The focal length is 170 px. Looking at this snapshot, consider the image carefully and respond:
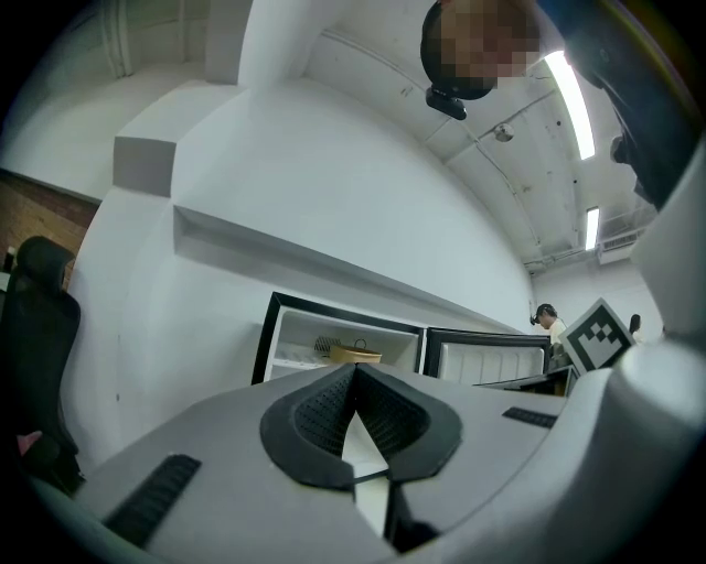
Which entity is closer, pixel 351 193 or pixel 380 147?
pixel 351 193

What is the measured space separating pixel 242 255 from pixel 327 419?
2.542 feet

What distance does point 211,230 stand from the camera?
0.587 metres

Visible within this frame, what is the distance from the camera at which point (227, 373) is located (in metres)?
0.540

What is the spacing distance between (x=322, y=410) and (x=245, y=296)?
2.353ft

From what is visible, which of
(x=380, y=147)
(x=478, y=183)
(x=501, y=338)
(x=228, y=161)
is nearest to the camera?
(x=501, y=338)

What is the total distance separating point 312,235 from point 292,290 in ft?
0.885

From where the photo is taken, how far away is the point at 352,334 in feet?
1.901

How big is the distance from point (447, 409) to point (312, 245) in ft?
2.128

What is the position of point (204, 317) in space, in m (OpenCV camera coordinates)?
(-0.612, 0.152, 0.539)

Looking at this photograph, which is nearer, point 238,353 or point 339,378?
point 339,378

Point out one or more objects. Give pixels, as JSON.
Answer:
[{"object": "person", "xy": [547, 323]}]

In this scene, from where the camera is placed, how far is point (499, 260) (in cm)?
160.2

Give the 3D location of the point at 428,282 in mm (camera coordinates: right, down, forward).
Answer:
(431, 10, 916)

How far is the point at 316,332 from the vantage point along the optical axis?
52.3 centimetres

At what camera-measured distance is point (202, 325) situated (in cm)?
52.9

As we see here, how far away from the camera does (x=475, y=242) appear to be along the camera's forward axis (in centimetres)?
134.3

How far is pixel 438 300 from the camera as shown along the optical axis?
1017mm
